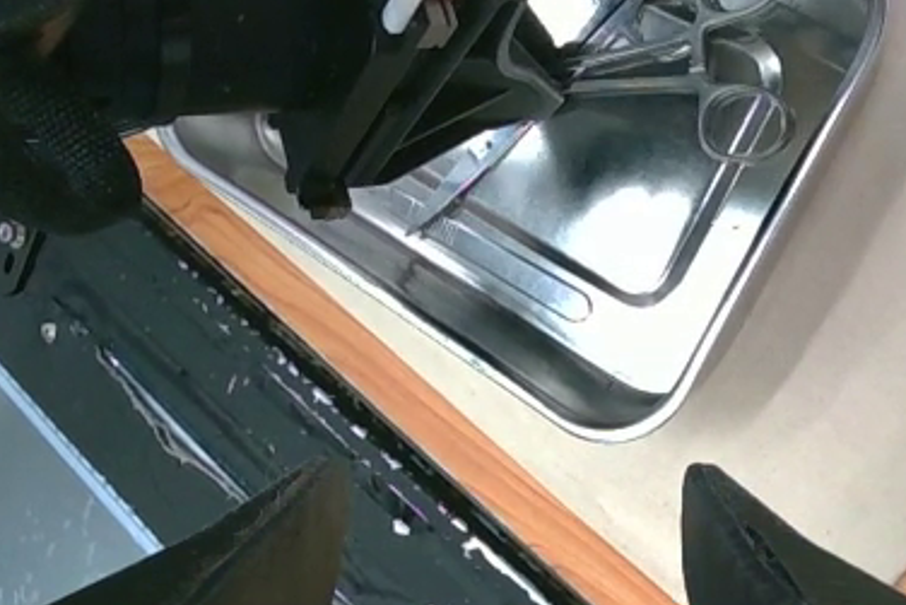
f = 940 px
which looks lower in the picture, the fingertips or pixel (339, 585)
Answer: In the picture, pixel (339, 585) appears lower than the fingertips.
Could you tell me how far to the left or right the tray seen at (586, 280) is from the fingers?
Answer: 0.019 meters right, approximately.
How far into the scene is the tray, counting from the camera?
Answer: The camera is 0.325 meters from the tray.
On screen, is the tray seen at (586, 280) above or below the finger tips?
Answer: The tray seen at (586, 280) appears above the finger tips in the camera image.
